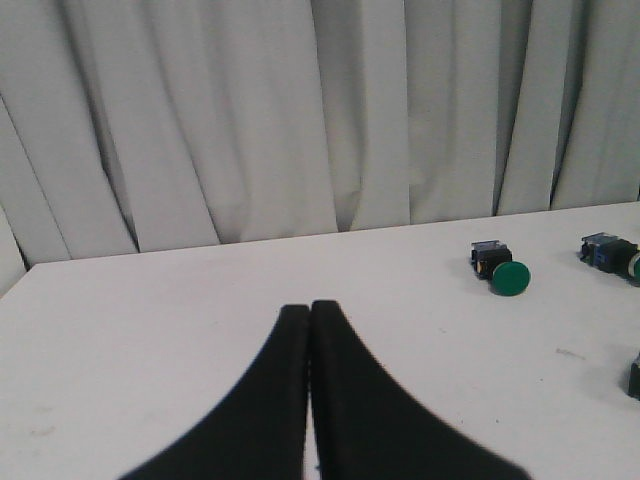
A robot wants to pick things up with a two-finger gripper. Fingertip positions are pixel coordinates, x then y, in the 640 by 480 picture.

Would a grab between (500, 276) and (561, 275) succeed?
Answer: No

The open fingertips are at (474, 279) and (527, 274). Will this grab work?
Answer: No

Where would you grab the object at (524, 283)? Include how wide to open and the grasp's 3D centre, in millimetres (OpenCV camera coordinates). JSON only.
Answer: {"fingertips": [[482, 289], [536, 284]], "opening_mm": 57, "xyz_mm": [198, 73, 517]}

